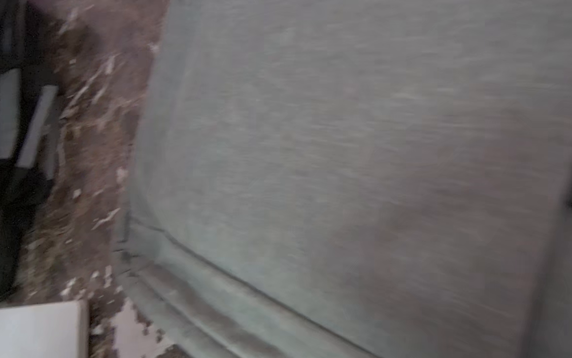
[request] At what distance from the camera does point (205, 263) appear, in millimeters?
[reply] 192 mm
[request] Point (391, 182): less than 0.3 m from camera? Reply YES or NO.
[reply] YES
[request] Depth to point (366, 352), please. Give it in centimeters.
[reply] 12.6 cm
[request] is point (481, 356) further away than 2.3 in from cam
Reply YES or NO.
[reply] YES
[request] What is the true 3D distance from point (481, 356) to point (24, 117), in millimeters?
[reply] 546 mm
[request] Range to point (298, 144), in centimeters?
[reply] 16.0 cm
